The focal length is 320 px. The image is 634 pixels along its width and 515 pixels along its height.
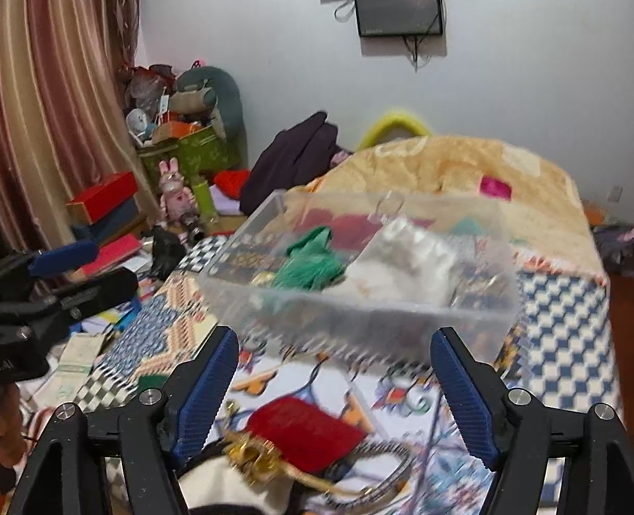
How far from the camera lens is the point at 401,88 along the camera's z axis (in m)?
1.382

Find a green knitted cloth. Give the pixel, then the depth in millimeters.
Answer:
(311,262), 292 millimeters

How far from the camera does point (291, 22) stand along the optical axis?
134.7 centimetres

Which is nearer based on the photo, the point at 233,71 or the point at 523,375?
the point at 523,375

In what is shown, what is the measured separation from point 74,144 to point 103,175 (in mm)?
274

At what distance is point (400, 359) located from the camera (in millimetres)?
249

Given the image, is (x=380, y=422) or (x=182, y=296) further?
(x=182, y=296)

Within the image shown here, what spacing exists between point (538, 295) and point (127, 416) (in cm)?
34.3

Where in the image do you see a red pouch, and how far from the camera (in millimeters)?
(306, 433), 183 millimeters

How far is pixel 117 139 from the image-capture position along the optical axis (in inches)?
59.28

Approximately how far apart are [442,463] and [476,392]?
0.149m

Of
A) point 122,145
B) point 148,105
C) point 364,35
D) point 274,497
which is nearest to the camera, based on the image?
point 274,497

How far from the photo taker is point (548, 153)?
49.29 inches

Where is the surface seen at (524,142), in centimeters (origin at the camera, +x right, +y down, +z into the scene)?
(103.4, -57.5, 127.9)

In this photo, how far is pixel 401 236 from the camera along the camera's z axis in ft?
0.777

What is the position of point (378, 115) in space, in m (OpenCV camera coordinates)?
(0.311, -0.732, 1.511)

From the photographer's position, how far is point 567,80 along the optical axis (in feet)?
3.240

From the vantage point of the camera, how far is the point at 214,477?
17.4cm

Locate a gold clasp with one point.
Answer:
(254, 458)

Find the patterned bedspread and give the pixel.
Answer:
(564,324)

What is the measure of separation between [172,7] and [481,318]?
7.685 ft
